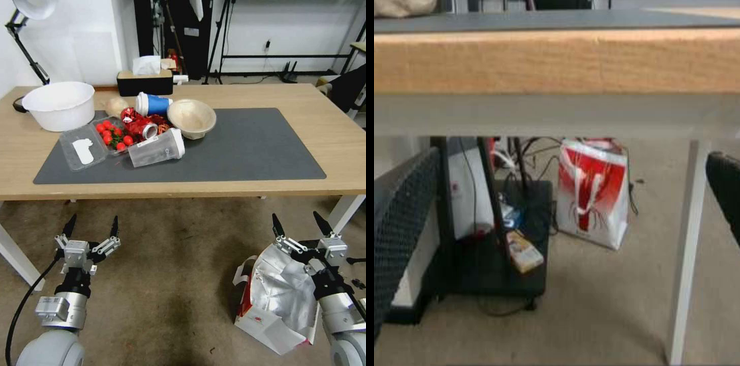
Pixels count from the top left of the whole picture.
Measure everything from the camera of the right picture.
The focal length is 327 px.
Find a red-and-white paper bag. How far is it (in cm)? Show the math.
Location: (592, 200)
Endpoints: (556, 193), (629, 195)
Apparent size = √((629 - 556)² + (195 - 193)²) = 73 px
Real size ≈ 31.7 cm
Depth = focal length · real size / apparent size = 327 · 31.7 / 73 = 142.0 cm
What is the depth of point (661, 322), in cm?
105.5
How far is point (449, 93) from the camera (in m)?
0.158
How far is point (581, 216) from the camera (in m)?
1.383
